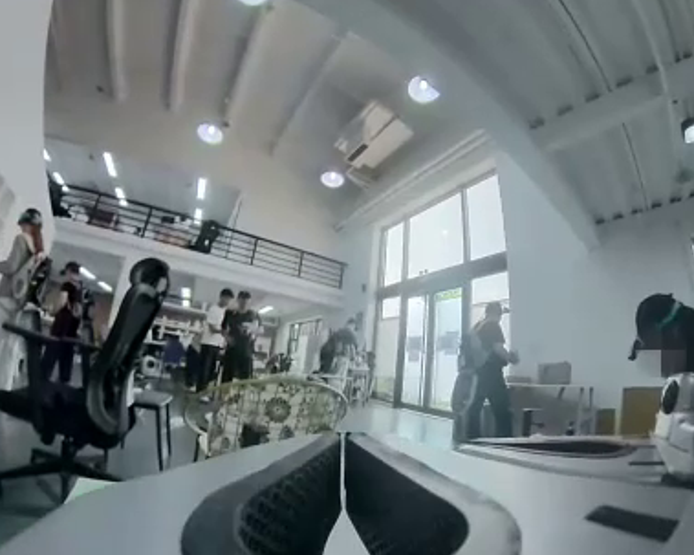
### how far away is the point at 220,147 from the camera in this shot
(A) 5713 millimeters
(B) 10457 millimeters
(A) 5713 millimeters

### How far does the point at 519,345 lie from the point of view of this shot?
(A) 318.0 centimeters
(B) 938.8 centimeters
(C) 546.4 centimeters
(A) 318.0 centimeters

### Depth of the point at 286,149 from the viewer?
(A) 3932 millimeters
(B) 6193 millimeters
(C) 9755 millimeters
(B) 6193 millimeters

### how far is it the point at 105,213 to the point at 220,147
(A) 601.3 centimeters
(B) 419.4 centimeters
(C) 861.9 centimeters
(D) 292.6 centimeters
(D) 292.6 centimeters

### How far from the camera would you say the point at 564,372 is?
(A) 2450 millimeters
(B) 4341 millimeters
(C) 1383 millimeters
(A) 2450 millimeters

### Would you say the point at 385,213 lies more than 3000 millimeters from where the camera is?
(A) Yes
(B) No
(A) Yes

